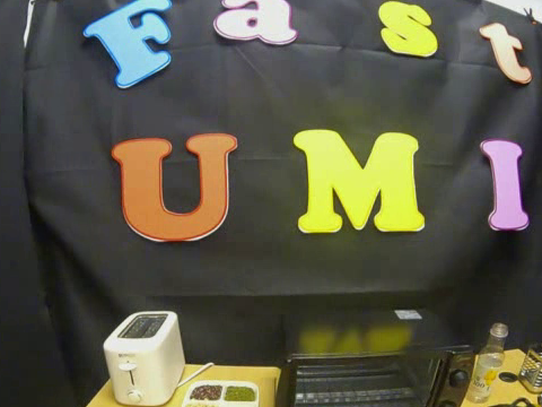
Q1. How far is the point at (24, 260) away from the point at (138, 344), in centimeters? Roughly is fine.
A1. They're about 41 cm apart.

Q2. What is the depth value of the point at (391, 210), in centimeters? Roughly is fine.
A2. Roughly 90 cm.

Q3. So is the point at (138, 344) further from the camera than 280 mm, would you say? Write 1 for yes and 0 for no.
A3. 1

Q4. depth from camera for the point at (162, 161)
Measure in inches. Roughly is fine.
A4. It's 34 in away.

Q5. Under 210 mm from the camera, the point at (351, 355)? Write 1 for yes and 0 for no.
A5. 0

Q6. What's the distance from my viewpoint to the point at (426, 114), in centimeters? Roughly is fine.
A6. I'd say 92 cm.

